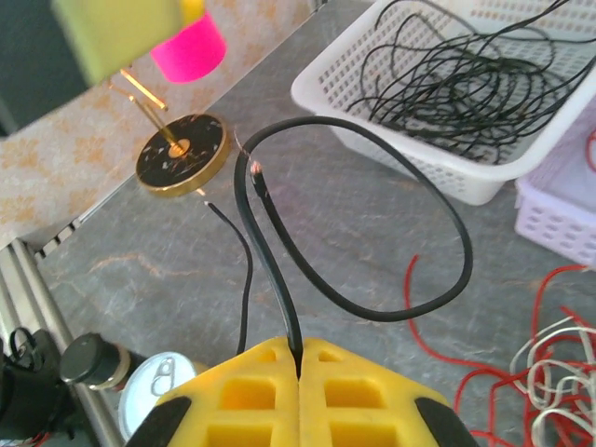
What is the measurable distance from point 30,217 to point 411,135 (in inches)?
23.75

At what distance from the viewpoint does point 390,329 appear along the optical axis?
33.8cm

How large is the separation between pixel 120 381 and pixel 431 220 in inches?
13.33

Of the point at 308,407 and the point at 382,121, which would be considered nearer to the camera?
the point at 308,407

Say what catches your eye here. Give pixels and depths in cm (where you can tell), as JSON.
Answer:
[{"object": "black cable", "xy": [280, 284]}, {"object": "counter", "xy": [372, 234], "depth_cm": 39.8}, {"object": "white basket", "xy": [447, 178]}]

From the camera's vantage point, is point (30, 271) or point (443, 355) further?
point (30, 271)

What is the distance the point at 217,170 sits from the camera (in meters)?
0.526

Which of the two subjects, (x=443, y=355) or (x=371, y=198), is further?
(x=371, y=198)

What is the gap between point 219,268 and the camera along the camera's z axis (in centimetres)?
43.4

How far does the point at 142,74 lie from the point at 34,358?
1.461 feet

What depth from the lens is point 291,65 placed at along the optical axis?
61.7 centimetres

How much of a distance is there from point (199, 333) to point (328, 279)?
0.501 feet

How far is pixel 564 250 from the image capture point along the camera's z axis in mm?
315

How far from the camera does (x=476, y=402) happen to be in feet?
0.944

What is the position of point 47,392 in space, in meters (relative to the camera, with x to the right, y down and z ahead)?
(-0.265, 0.180, 0.377)

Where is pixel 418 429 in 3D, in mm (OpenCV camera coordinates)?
(18, 32, 55)

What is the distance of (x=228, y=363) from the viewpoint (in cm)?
7.6

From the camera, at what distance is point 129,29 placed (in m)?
0.115
